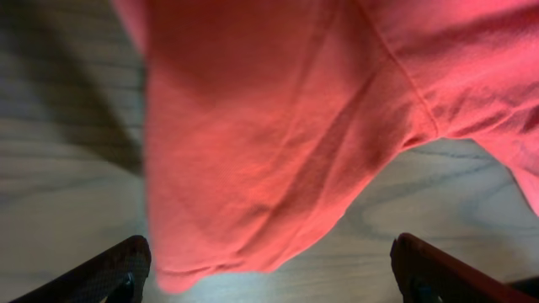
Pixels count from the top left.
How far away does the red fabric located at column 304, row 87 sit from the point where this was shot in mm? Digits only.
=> 97
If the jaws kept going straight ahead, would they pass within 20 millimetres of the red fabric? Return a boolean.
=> False
